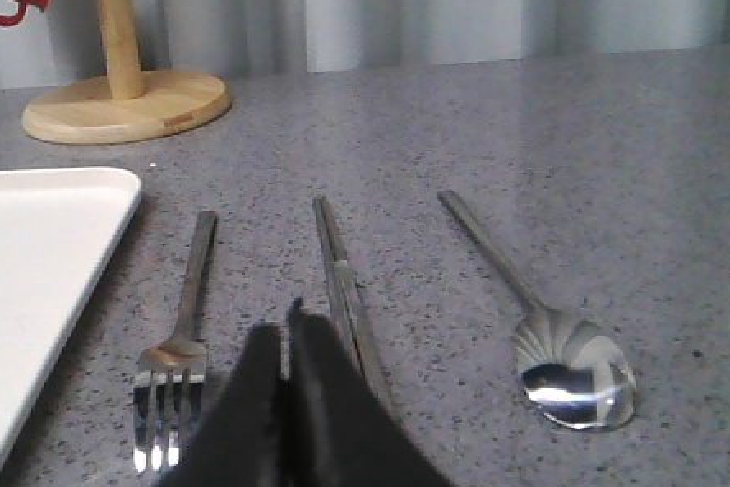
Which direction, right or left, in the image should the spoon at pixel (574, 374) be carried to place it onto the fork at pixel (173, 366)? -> left
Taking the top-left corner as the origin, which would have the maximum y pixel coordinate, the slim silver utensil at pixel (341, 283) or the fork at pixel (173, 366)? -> the fork
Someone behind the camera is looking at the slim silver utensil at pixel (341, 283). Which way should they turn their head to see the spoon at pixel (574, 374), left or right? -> right
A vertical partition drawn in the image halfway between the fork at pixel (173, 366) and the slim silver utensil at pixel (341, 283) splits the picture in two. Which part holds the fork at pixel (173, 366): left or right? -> left
